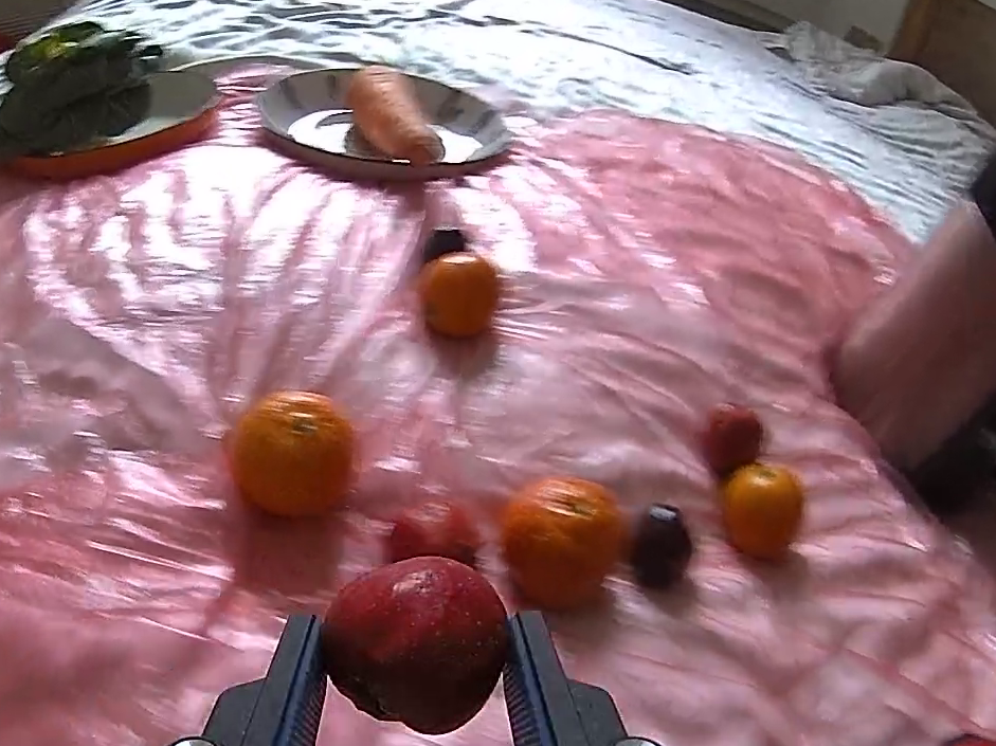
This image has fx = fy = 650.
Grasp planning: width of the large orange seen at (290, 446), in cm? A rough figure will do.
4cm
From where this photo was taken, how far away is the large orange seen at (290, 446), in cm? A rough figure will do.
22cm
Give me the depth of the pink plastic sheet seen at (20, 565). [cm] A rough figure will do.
19cm
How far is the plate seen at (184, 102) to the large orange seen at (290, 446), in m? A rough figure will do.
0.34m
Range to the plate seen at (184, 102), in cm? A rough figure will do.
40cm
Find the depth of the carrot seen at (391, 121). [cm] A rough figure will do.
37cm
